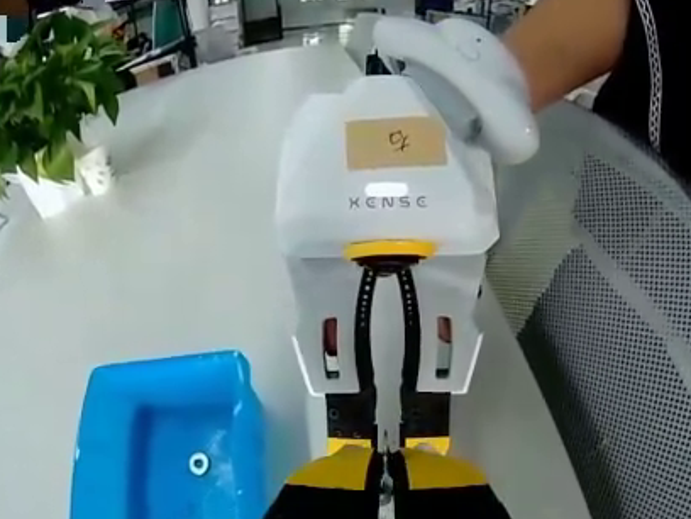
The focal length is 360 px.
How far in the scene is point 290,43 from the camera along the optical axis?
4396 mm

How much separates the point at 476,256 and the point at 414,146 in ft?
0.230

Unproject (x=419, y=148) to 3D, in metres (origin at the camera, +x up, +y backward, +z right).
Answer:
(0.029, -0.088, 0.018)

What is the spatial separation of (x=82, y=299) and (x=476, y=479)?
1.354ft

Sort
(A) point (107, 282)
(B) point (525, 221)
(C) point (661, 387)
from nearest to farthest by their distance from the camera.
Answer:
(C) point (661, 387)
(B) point (525, 221)
(A) point (107, 282)

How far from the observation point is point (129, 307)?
0.304m

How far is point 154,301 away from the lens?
308mm

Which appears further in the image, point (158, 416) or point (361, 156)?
point (158, 416)

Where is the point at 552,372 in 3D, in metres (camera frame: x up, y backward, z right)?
(-0.089, -0.241, 0.165)

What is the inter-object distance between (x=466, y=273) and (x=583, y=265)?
16.5 centimetres

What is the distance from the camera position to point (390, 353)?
0.825 feet

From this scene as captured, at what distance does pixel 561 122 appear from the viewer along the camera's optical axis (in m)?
0.247

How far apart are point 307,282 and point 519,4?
18.217ft

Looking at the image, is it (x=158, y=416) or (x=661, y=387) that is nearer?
(x=661, y=387)

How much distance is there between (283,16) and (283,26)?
0.172 metres

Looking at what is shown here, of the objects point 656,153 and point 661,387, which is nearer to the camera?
point 661,387

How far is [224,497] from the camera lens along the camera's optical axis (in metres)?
0.174

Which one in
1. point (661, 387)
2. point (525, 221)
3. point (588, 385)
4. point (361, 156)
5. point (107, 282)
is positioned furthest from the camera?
point (107, 282)

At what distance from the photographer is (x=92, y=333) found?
0.283 m

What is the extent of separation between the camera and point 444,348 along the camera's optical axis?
14.6 centimetres

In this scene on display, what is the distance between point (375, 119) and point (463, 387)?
4.57 inches

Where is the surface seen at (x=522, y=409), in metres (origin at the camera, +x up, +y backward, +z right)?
(-0.099, -0.202, 0.117)

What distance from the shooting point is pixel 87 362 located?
0.258 m
